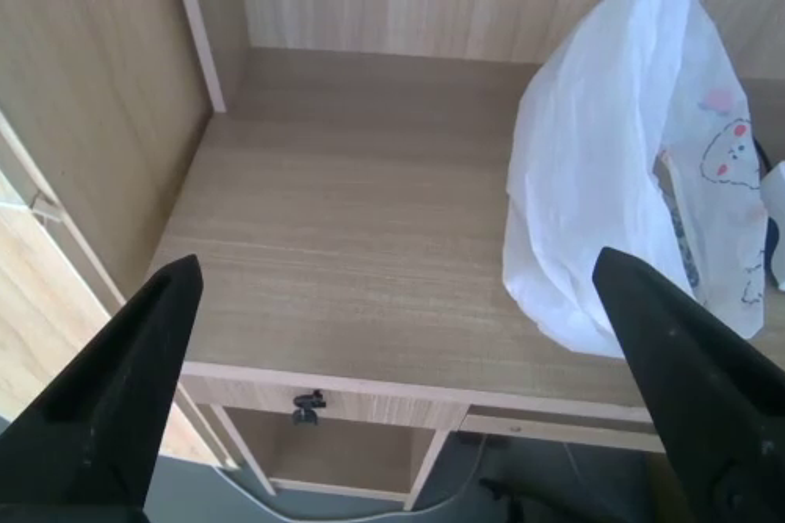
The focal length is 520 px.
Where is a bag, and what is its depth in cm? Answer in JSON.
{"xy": [635, 104], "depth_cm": 34.9}
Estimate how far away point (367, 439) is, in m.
0.978
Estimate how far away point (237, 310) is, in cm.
44.8
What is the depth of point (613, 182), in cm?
36.2
